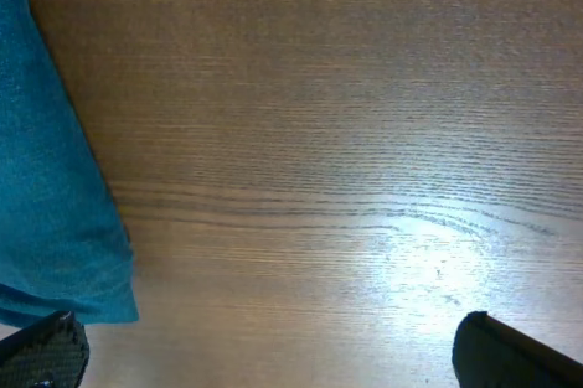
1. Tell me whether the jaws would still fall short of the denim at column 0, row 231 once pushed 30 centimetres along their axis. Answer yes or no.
No.
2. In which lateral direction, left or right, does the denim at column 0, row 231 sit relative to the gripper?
Left.
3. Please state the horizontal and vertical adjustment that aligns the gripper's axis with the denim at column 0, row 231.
Left by 14.4 centimetres and down by 4.0 centimetres.
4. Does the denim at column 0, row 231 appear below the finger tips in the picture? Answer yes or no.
No.
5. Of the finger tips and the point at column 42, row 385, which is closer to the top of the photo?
The finger tips.
